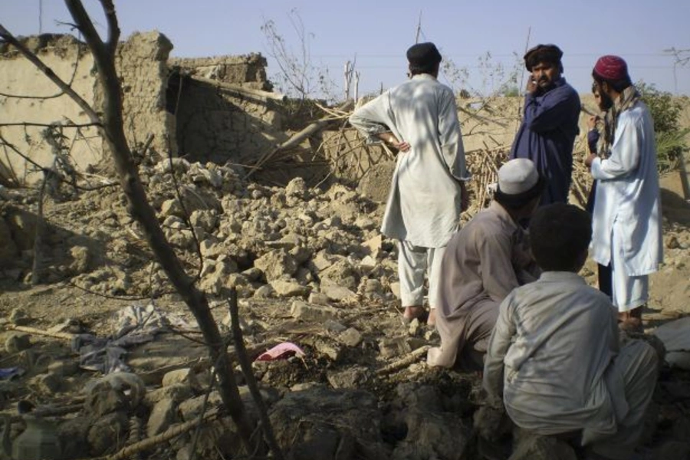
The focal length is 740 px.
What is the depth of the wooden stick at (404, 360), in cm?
382.2
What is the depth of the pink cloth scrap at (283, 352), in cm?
386.5
